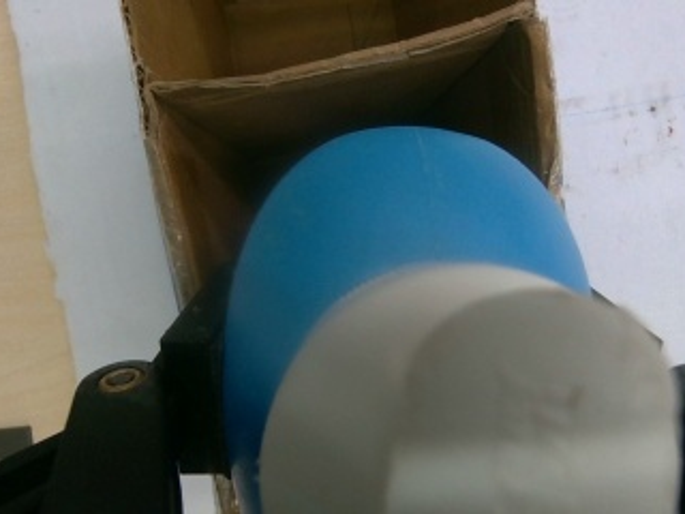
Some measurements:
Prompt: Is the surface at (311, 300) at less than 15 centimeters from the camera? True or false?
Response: True

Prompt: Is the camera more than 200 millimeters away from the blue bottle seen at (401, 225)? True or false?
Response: False

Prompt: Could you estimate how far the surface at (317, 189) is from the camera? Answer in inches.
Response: 3.5 inches

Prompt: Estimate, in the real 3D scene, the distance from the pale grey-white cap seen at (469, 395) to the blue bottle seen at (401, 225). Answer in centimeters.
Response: 3.2 centimeters

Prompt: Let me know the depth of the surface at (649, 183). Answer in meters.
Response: 0.281 meters

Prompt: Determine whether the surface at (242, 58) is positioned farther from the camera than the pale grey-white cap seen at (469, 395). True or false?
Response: True

